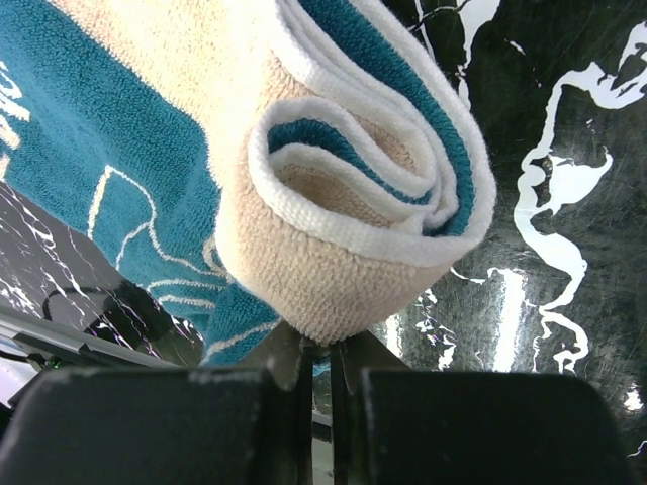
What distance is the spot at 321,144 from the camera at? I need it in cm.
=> 9.1 cm.
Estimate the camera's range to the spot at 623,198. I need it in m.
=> 0.116 m from the camera.
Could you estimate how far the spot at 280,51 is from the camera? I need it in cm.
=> Close to 9.0 cm.
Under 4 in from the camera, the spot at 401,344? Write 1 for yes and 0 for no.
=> 0
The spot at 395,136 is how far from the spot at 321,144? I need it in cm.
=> Looks like 1.7 cm.
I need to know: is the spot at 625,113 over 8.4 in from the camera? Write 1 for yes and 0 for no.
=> 0
